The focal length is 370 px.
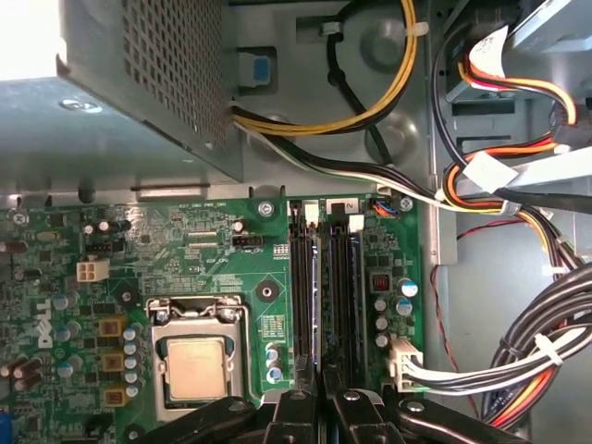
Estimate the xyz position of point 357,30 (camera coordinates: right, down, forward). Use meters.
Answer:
(0.034, -0.107, 0.198)

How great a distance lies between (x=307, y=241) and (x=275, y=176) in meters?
0.047

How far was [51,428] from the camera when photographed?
19.6cm

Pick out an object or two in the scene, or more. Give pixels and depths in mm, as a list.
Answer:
- processor socket [195,365]: 188 mm

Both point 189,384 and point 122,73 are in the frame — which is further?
point 189,384

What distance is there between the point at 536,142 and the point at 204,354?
17.4 centimetres

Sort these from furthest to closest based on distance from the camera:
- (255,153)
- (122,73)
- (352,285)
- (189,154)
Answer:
(255,153) → (352,285) → (189,154) → (122,73)

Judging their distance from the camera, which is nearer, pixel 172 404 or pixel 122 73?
pixel 122 73

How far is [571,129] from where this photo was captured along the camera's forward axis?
112mm

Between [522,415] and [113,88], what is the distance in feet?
0.565

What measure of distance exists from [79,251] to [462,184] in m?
0.195

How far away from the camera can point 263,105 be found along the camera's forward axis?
0.201 m

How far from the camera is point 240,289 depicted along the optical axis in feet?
0.629

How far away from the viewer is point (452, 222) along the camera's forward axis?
0.637ft

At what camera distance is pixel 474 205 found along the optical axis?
0.551 feet

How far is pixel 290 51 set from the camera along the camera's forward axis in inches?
7.89

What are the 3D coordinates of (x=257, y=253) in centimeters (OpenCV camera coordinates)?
(-1.9, 1.4, 19.2)

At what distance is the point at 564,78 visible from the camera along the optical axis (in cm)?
16.2
